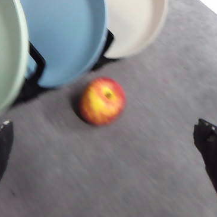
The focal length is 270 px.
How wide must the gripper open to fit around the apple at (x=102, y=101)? About 68 millimetres across.
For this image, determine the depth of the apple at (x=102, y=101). It's about 410 millimetres away.
